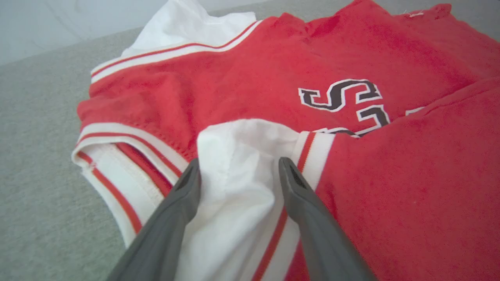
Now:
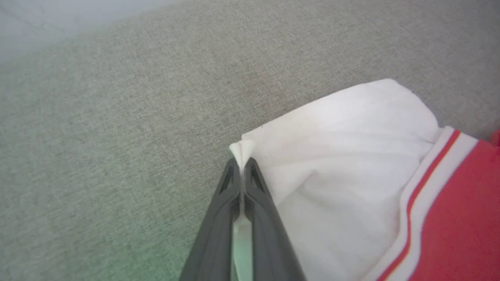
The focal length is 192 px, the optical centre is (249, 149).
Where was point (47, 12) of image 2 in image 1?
[100, 33]
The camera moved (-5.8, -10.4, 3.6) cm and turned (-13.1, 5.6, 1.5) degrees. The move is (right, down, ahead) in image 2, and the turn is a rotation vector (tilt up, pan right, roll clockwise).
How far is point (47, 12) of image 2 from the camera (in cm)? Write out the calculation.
Match in image 1: (100, 33)
Lens distortion: too large to triangulate
Depth by eye ≈ 21.6 cm
